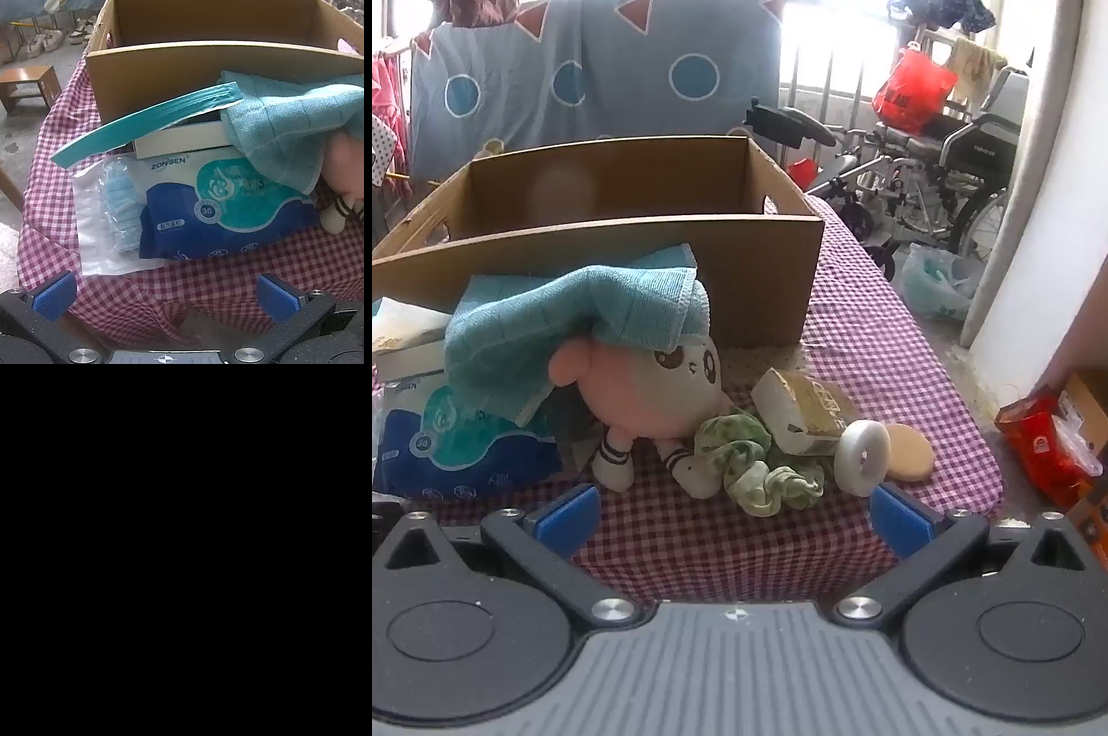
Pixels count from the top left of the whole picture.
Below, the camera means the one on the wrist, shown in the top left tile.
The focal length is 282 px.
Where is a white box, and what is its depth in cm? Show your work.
Location: (181, 142)
Edges: (134, 145), (225, 132)
Span in the image = sqrt((225 - 134)^2 + (145 - 132)^2) = 92 px
Physical span ≈ 6.8 cm
Distance from the camera = focal length * physical span / span in the image = 282 * 6.8 / 92 = 20.8 cm
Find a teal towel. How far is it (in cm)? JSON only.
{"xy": [308, 119], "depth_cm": 16.5}
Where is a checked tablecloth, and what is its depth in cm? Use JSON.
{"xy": [203, 277], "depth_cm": 21.5}
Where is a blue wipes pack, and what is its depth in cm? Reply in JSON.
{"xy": [222, 209], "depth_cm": 20.1}
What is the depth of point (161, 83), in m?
0.224
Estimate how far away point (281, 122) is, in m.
0.169
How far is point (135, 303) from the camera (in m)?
0.214
